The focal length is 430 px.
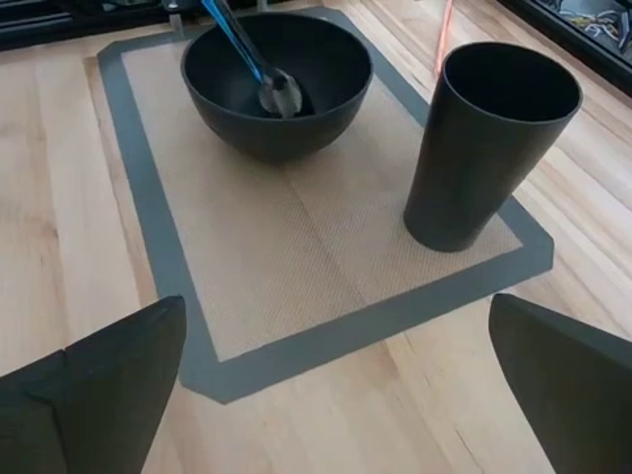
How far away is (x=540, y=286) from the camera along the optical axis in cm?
31.6

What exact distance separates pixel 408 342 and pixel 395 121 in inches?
8.83

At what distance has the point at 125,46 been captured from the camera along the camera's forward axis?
464 mm

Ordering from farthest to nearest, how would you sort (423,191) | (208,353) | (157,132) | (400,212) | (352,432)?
(157,132), (400,212), (423,191), (208,353), (352,432)

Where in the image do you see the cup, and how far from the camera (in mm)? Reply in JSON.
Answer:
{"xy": [486, 142], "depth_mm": 235}

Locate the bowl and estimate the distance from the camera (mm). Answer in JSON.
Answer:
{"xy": [275, 140], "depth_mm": 309}

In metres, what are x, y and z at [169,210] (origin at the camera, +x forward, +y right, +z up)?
(0.335, -0.116, 0.021)

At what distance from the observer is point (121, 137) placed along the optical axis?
0.380 meters

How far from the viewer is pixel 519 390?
0.096 m

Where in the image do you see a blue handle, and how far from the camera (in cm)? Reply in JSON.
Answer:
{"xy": [232, 37], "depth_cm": 35.7}

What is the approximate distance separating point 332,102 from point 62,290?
26.5 cm

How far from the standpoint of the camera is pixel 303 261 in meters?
0.315

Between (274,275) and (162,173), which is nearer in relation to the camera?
(274,275)

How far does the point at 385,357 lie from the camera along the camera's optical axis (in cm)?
27.7

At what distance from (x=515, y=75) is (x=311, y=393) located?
234 millimetres

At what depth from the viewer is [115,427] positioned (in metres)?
0.072

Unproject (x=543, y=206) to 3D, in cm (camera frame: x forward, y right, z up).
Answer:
(36.4, 19.0, 2.6)

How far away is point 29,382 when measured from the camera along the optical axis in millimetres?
62

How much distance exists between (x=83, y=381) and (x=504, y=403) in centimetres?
26.4

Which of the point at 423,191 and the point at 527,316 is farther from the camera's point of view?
the point at 423,191
